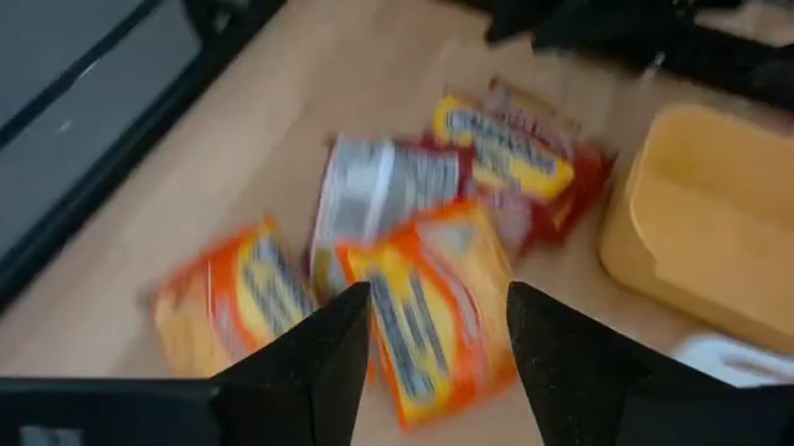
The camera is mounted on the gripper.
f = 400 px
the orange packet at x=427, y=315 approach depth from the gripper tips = 13.8 centimetres
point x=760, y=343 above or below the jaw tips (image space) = below
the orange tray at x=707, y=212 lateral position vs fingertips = 26.4 centimetres right
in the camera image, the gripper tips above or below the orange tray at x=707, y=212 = below
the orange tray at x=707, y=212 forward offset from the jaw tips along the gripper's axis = 24.4 centimetres
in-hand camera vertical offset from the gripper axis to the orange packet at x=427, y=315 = 9.3 centimetres down
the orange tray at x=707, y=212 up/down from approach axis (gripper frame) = 5.4 centimetres down
